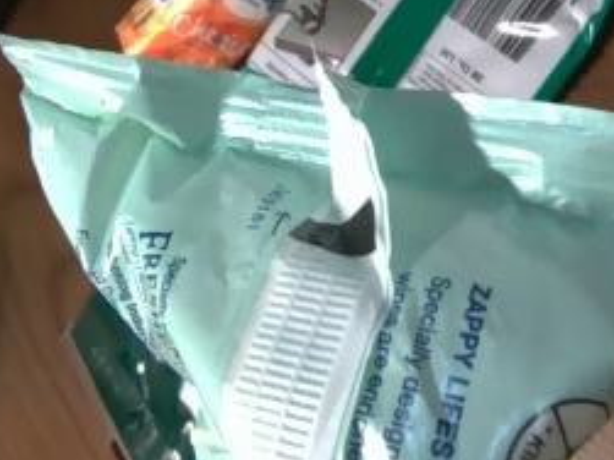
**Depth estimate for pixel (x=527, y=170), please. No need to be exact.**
roughly 9 cm

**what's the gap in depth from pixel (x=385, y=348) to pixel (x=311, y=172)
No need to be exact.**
roughly 3 cm

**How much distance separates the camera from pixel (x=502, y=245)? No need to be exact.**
roughly 8 cm

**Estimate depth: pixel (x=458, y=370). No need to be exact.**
roughly 7 cm

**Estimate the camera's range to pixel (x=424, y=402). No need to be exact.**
roughly 7 cm

